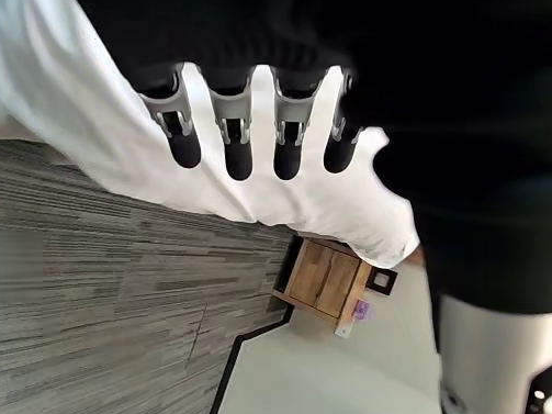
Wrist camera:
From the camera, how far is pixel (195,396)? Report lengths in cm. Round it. ~137 cm.
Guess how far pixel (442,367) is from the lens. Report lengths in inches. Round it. ~3 in.
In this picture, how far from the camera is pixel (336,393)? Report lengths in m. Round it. ~1.37 m.
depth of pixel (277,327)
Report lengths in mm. ~1813 mm.
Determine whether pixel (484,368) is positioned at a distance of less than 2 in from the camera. No.
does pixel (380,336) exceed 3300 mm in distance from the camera No.
